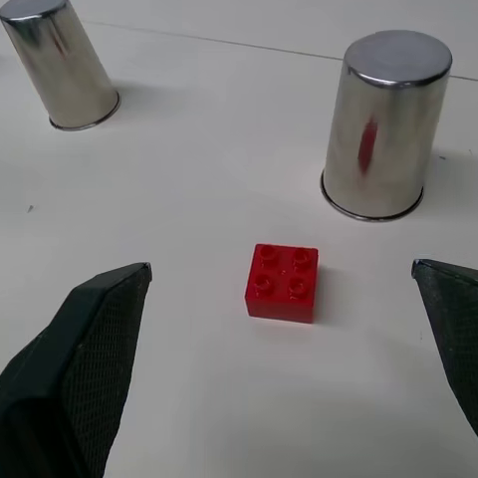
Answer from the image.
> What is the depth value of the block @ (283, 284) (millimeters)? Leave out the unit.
174
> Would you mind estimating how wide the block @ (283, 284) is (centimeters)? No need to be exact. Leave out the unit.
3
